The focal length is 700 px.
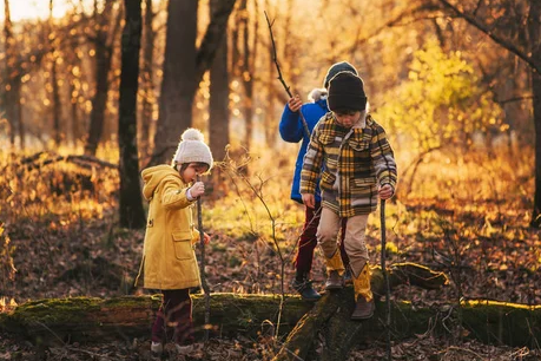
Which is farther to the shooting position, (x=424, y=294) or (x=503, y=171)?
(x=503, y=171)

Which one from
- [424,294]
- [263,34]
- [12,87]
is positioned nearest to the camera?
[424,294]

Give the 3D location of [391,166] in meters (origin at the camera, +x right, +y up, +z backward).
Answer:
(0.87, 0.10, -5.03)

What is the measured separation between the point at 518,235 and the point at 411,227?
1.52m

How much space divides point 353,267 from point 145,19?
662 inches

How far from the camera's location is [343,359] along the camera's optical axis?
5.10m

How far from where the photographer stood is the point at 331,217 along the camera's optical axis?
5.36 meters

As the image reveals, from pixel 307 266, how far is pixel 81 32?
44.9 ft

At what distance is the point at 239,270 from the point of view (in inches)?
322

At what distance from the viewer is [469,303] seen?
6045 mm

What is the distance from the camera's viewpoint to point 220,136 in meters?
16.6

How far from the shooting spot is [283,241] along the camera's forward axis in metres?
9.21

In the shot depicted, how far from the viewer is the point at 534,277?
313 inches

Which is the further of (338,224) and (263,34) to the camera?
(263,34)

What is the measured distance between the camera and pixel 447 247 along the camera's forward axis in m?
7.83

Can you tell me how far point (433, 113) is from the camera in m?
13.7

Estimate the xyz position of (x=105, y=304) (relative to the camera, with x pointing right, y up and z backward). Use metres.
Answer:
(-1.30, -0.98, -5.51)

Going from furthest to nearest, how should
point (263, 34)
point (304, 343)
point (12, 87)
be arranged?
point (263, 34) > point (12, 87) > point (304, 343)

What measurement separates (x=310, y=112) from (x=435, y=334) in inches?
86.4

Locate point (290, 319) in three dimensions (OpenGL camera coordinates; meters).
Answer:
(0.16, -1.11, -5.59)

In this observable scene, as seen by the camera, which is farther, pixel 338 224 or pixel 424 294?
pixel 424 294

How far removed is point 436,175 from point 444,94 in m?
3.96

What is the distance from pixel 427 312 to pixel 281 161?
15.9 metres
